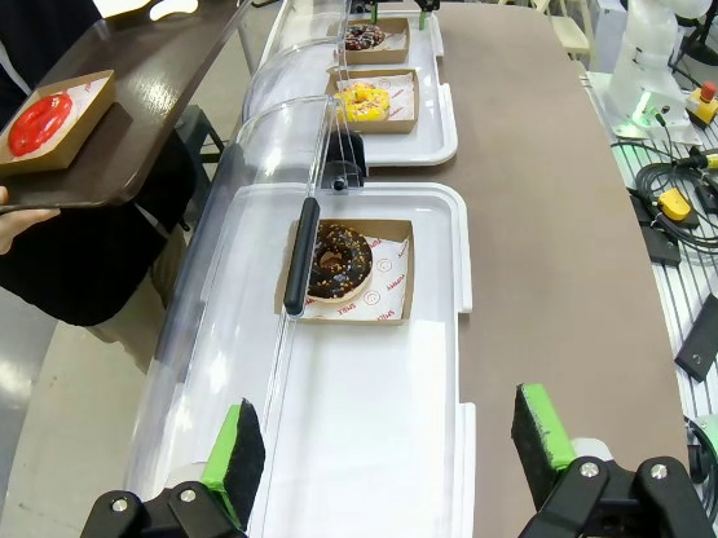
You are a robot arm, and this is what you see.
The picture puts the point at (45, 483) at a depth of 121.6 centimetres.
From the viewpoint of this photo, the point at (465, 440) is 40.3 centimetres away.
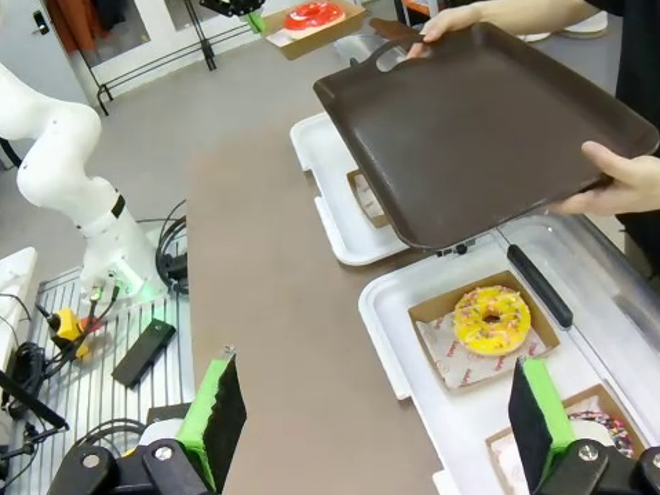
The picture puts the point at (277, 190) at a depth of 92.3 centimetres.
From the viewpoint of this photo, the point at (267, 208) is 89.0 centimetres away.
